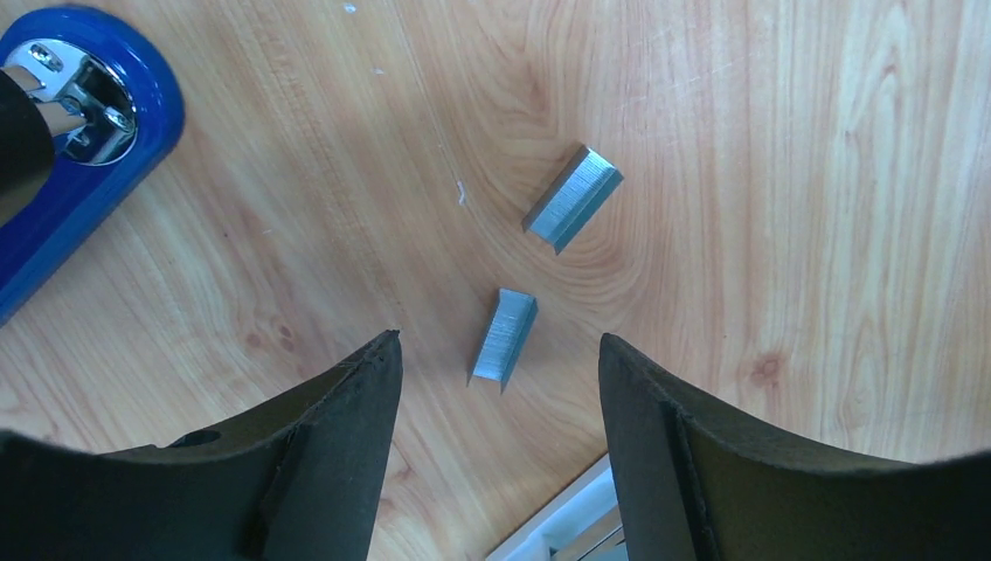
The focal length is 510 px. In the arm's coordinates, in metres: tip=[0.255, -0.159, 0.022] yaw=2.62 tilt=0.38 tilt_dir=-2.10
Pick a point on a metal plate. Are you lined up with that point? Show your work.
Metal plate: at (70, 129)
Where the gripper would land: (499, 320)
Offset right in the picture ≈ -0.095 m
Offset up in the picture ≈ 0.063 m
Picture right, in the arm's axes = (cos(yaw), sin(yaw)) = (cos(2.62), sin(2.62)) = (-0.867, 0.498)
Picture up, in the arm's axes = (-sin(yaw), cos(yaw)) = (-0.498, -0.867)
Move = offset right × picture right + offset up × picture up = -0.095 × (-0.867, 0.498) + 0.063 × (-0.498, -0.867) = (0.051, -0.102) m
Target = tip + move = (0.255, -0.159) + (0.051, -0.102) = (0.306, -0.261) m
Distance to move = √(0.051² + (-0.102)²) = 0.114 m
Lined up (within 0.02 m)? 0.114 ≥ 0.02, so no
